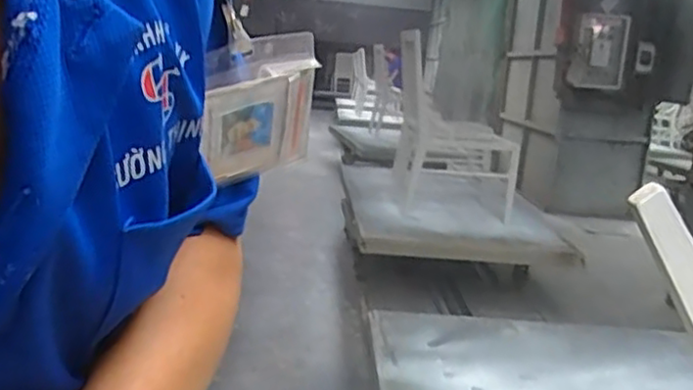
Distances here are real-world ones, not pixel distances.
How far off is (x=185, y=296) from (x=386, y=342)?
5.132 ft

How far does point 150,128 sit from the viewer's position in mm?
293

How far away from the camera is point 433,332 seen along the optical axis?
1990 mm

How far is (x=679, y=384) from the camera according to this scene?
5.692ft

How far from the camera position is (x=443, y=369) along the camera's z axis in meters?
1.747

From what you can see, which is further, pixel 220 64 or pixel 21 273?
pixel 220 64

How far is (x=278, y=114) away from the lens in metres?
0.401

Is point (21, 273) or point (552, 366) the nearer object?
point (21, 273)

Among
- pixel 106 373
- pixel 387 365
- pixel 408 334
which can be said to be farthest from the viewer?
pixel 408 334

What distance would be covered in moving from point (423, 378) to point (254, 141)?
140.4cm

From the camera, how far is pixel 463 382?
5.505 feet

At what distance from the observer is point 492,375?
5.675 feet

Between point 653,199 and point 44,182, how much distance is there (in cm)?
47.7

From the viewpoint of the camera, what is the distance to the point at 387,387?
1.652 meters

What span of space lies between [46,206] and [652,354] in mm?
2164

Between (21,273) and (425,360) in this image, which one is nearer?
(21,273)

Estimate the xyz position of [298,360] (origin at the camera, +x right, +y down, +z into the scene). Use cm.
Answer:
(-19.0, 64.6, 268.0)

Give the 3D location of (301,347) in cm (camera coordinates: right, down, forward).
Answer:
(-18.1, 61.8, 277.7)

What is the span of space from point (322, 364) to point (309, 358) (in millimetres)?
56

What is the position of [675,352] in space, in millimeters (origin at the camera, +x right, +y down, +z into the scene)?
(1033, 493, 2145)

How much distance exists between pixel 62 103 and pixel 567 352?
1.952m

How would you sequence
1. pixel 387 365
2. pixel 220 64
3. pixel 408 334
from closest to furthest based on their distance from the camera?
1. pixel 220 64
2. pixel 387 365
3. pixel 408 334

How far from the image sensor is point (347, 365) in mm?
2818
